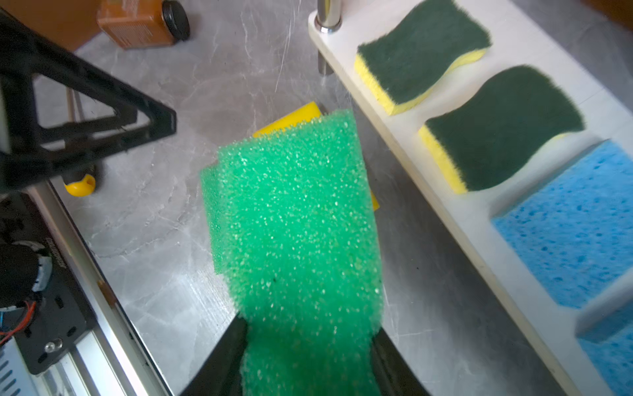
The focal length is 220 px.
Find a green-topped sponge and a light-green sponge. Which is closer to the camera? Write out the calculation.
Green-topped sponge: pixel (438, 40), depth: about 20.5 cm
Light-green sponge: pixel (286, 188), depth: about 9.1 cm
Comparison: 9.1 < 20.5
Answer: light-green sponge
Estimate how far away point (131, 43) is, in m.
0.325
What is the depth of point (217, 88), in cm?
31.3
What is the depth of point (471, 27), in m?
0.206
